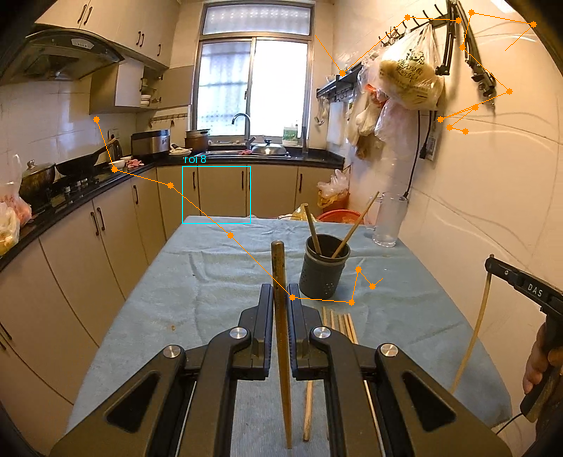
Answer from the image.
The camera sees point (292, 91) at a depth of 1.799 meters.
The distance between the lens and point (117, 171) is 1.109 meters.
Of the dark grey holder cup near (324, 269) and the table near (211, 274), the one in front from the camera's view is the dark grey holder cup.
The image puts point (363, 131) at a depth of 0.951 meters.
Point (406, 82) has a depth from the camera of 0.469 meters.
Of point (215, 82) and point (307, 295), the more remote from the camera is point (215, 82).
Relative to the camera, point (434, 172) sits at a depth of 0.597 meters.
